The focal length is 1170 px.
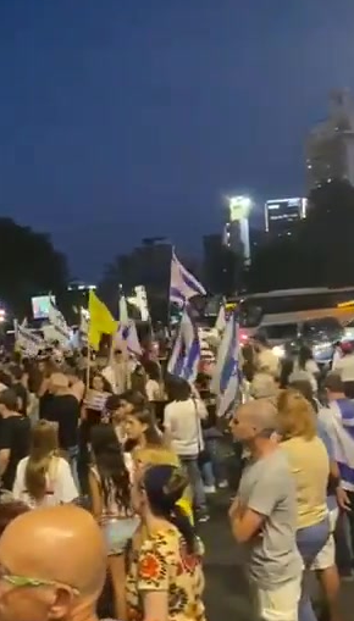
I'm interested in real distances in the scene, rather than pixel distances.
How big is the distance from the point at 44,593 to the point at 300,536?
452 cm

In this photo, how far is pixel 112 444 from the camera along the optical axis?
6.84 m

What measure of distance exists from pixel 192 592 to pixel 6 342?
41776mm

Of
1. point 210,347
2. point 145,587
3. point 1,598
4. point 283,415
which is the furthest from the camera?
point 210,347

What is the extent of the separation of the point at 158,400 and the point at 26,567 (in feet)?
34.1

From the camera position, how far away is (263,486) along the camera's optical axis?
583 centimetres

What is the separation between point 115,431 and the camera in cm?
728

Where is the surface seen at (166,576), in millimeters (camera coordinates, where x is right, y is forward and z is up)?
(-41, 4592, -1047)

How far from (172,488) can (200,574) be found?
0.38 meters

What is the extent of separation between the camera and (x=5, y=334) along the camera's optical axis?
49750 millimetres

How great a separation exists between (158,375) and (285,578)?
901 cm

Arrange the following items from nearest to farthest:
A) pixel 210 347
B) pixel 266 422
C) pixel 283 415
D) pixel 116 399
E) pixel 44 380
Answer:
pixel 266 422 < pixel 283 415 < pixel 116 399 < pixel 44 380 < pixel 210 347

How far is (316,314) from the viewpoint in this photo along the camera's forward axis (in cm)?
4968

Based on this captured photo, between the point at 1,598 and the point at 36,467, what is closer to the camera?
the point at 1,598

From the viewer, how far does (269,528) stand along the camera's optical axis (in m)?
5.89

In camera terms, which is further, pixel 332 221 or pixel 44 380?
pixel 332 221

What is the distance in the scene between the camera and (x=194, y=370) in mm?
13283

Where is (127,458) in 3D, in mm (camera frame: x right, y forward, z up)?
(-304, 7188, -909)

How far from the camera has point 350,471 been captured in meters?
9.01

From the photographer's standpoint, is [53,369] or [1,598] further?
[53,369]

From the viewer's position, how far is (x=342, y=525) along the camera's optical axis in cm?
919

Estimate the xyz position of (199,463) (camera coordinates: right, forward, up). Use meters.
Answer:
(0.26, 13.23, -1.73)

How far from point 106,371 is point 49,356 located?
2.50m
